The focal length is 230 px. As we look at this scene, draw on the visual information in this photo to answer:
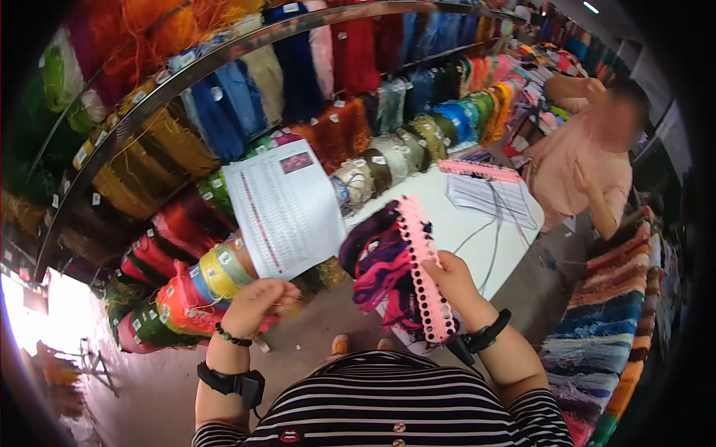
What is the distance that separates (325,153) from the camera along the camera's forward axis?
0.60m

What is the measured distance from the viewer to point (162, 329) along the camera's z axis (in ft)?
1.43

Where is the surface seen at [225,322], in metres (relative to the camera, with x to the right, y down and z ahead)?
(-0.190, 0.148, 0.290)

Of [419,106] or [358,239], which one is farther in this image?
[419,106]

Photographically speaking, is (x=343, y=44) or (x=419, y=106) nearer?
(x=343, y=44)

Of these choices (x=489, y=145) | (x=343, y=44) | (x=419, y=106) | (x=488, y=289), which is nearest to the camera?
(x=343, y=44)

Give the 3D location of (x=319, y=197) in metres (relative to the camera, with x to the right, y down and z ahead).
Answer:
(-0.063, -0.058, 0.462)

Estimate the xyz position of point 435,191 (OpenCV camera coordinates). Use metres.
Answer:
(0.221, -0.088, 0.565)

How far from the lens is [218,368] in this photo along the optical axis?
0.863 ft

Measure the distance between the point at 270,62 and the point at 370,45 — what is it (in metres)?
0.24

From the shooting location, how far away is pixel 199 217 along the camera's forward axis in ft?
1.60

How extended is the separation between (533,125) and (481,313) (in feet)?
6.57

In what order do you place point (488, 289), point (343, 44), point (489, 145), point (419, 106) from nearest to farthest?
point (343, 44)
point (488, 289)
point (419, 106)
point (489, 145)

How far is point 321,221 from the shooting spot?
46.6cm

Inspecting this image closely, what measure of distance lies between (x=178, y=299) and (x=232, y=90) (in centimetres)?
43.9

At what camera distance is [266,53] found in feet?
0.97

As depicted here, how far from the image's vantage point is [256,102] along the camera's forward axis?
15.11 inches

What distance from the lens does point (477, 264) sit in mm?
493

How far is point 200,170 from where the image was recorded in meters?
0.42

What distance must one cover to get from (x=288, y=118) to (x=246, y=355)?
49.5 centimetres

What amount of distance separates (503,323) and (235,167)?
2.043 feet

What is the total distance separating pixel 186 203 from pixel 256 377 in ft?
1.38
